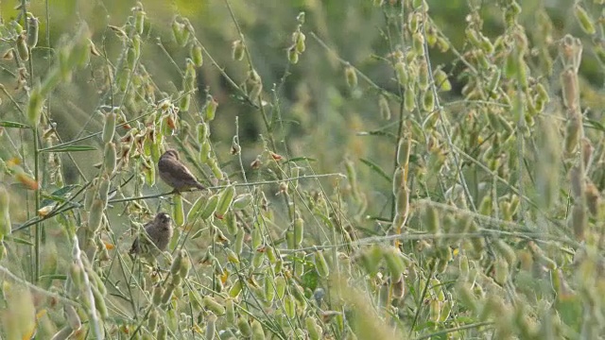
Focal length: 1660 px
Before I do anything, I need to know how wide the bird at 176,172 is. Use a full sentence.
Answer: A grasp on the bird at 176,172 requires a jaw opening of about 5 cm.
What distance is the seed pod at 578,221 from the camera at? Use a full sentence.
Answer: Relative to the camera, the seed pod at 578,221 sits at a depth of 206 cm.
Work out whether the green leaf at 71,148 or the bird at 176,172 is the more distant one. Use a full sentence.
Answer: Of the green leaf at 71,148 and the bird at 176,172, the camera is farther from the bird.
How far off is the green seed pod at 572,134 from whoever took this picture? Use a full sentence.
Answer: Along the camera's viewing axis, the green seed pod at 572,134 is 215 cm out.
In person, which is bigger, the green leaf at 71,148 or the green seed pod at 572,134? Use a full sentence.
Answer: When sizing up the green leaf at 71,148 and the green seed pod at 572,134, the larger one is the green leaf.
The seed pod at 578,221, length end to end? Use a full sentence.
Answer: The longest visible dimension of the seed pod at 578,221 is 5 cm.
